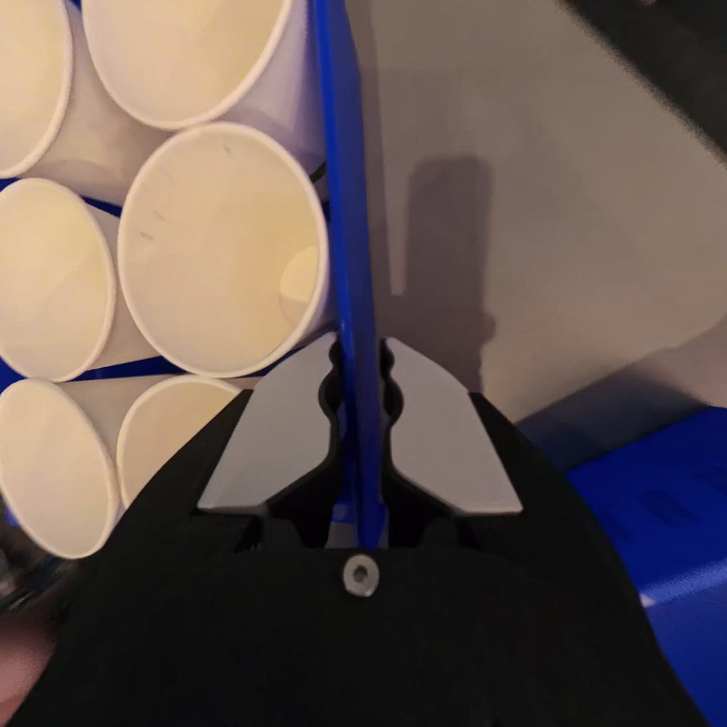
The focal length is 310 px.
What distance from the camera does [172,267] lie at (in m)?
0.133

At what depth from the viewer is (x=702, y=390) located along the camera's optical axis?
16.8 centimetres

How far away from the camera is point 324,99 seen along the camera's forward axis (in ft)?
0.336

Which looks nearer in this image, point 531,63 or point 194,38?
point 194,38

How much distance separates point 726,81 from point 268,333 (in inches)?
10.29

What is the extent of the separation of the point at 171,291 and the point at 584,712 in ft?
0.538

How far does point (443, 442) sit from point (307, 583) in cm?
4.4

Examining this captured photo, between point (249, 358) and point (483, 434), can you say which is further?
point (249, 358)

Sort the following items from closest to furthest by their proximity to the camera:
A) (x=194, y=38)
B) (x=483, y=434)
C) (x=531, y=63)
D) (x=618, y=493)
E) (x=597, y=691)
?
1. (x=597, y=691)
2. (x=483, y=434)
3. (x=194, y=38)
4. (x=618, y=493)
5. (x=531, y=63)

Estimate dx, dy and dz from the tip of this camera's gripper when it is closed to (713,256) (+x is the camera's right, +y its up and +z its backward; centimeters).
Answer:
(18.5, 4.6, -1.8)

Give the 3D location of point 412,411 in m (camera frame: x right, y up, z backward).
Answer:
(0.014, -0.014, -0.087)

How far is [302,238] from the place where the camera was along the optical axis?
0.175 m

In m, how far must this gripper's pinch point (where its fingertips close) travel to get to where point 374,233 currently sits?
0.100

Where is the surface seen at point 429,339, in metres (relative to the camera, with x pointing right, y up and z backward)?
(0.044, 0.016, -0.204)

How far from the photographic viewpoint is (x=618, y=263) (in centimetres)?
17.2

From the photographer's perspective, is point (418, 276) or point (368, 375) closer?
point (368, 375)

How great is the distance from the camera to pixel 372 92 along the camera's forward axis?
196 millimetres

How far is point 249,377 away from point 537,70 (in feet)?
0.754

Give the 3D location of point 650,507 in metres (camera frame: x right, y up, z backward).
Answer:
(0.117, -0.059, -0.124)

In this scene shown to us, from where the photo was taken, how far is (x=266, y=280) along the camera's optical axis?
17.6cm

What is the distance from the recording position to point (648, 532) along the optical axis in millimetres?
114

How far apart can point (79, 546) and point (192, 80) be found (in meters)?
0.211

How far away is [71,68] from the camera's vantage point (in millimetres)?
121

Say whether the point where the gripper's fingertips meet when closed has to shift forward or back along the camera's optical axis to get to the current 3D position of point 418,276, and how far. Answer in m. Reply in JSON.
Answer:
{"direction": "forward", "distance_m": 0.059}

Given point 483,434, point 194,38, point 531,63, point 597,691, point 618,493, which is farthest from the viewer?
point 531,63

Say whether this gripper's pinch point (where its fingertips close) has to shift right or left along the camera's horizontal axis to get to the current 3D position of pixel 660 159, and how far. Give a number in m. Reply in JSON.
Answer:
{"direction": "right", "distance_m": 0.159}

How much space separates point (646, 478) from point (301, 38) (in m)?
0.228
